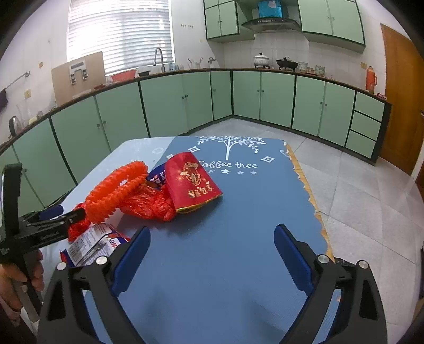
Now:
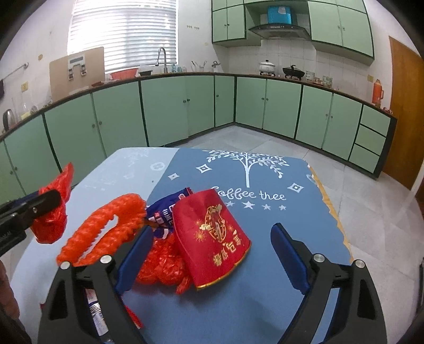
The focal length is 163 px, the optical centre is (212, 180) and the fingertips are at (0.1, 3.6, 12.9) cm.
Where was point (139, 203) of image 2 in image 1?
[143, 167]
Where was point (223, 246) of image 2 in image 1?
[197, 188]
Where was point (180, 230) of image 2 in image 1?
[168, 176]
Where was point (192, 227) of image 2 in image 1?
[175, 174]
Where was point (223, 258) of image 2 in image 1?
[196, 195]
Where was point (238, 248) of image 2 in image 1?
[209, 192]
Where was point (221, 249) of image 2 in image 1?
[195, 189]
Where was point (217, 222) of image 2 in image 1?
[193, 174]
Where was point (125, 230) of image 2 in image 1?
[133, 183]
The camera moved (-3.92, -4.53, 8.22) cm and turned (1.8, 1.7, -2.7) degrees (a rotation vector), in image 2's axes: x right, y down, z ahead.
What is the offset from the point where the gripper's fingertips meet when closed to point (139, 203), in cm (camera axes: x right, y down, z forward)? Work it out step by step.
Same point in image 1: (143, 167)
Lens distortion: too large to triangulate
Estimated depth ≈ 16.5 cm
Right of the camera ≈ -8.0 cm
Down from the camera ≈ 2.5 cm
Offset = (right, down, depth) - fingertips = (-8.0, 2.5, 16.5) - (0.1, 3.6, 12.9) = (-8.1, -1.1, 3.6) cm
Would closing now pinch that exact spot? no
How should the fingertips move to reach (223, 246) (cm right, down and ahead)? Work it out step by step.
Same point in image 1: (197, 188)
Lens distortion: small
With the camera's turn undone = (197, 188) rotated by (-1.8, -1.7, 2.7) degrees = (192, 192)
Shift in y = 192 - 246 = -54 px
Pixels from centre = 192 - 180 = 12 px
Depth = (focal length · move down - pixels from centre · move ahead) / shift = (163 · (-4.53) - 12 · 8.22) / (-54) = (-738.39 - 98.64) / (-54) = -837.03 / (-54) = 15.5 cm
Right of the camera ≈ 1.2 cm
Down from the camera ≈ 6.7 cm
Offset = (right, down, depth) - fingertips = (1.2, 6.7, 15.5) - (0.1, 3.6, 12.9) = (1.1, 3.1, 2.6) cm
Would closing now pinch that exact spot? no
